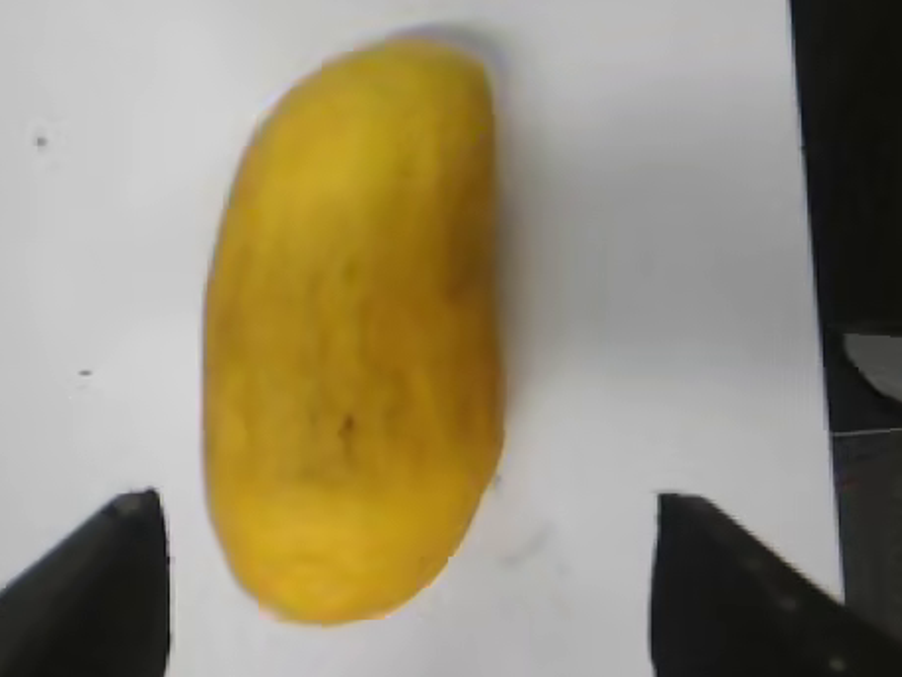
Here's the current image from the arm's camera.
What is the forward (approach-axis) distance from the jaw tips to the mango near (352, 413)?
Roughly 7.0 centimeters

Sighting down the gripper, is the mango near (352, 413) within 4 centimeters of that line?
Yes

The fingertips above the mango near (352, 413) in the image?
No

